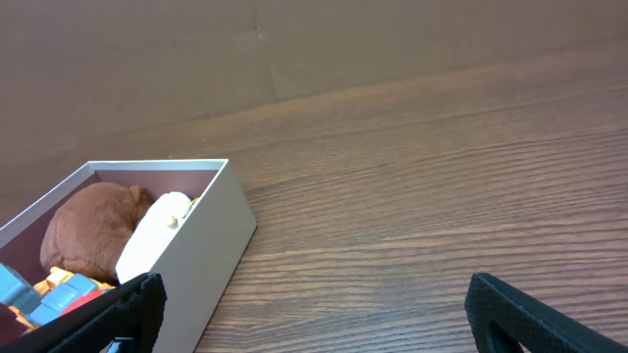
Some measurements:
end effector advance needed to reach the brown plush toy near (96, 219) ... 0.183 m
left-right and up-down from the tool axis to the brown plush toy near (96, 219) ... left by 0.206 m and down by 0.092 m
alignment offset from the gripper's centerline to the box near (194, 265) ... left by 0.095 m and down by 0.102 m
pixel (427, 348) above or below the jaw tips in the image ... below
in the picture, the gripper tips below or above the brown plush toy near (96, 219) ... below
